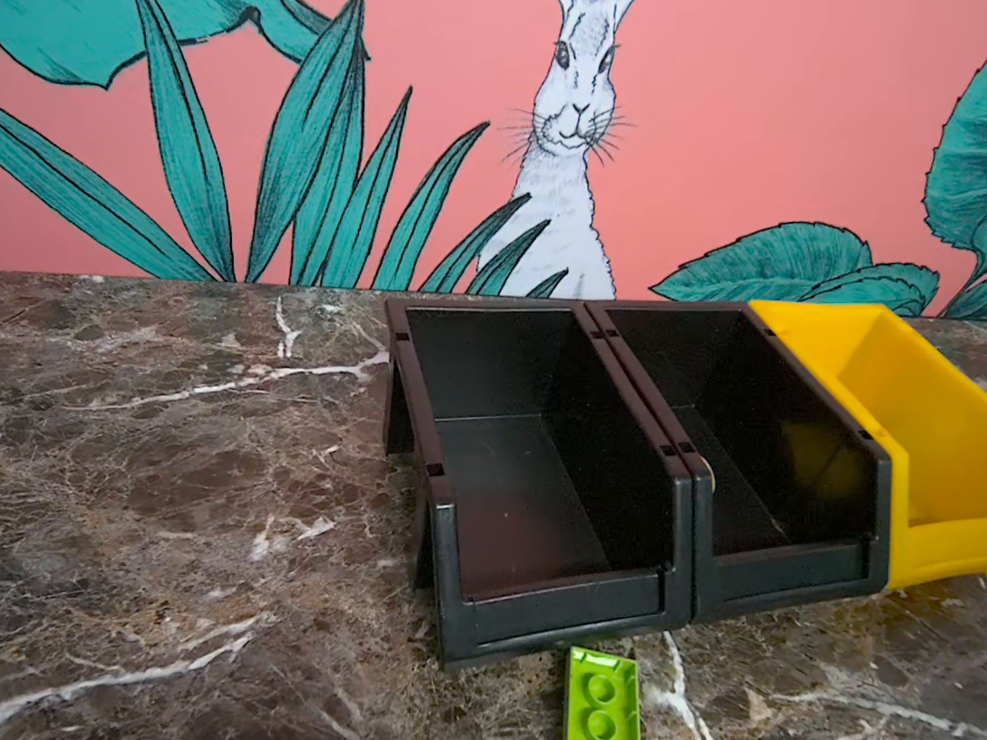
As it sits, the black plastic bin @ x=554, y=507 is 0.079 m tall.
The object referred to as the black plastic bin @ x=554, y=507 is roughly 0.180 m long.
